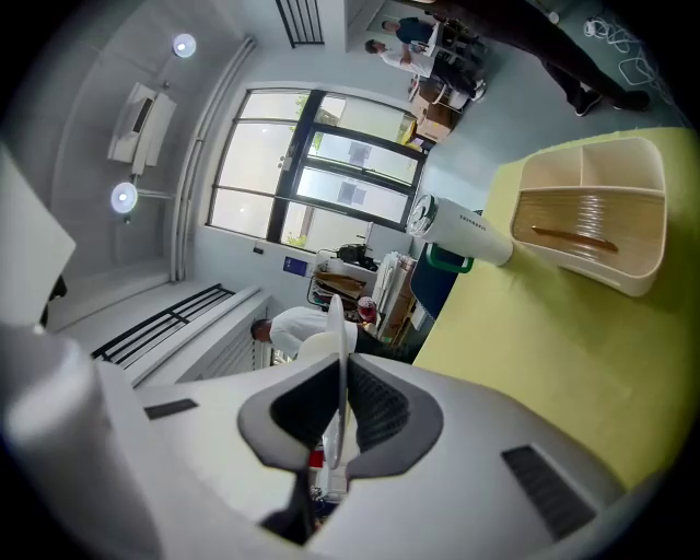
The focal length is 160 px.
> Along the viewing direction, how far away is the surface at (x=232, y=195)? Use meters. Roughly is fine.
3.04
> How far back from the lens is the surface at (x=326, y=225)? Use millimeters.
3184
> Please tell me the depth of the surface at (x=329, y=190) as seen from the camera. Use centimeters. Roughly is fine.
302
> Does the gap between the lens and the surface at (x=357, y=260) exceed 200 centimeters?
Yes
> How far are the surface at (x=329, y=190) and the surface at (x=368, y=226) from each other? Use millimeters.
1090
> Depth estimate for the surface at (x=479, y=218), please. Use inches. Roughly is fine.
10
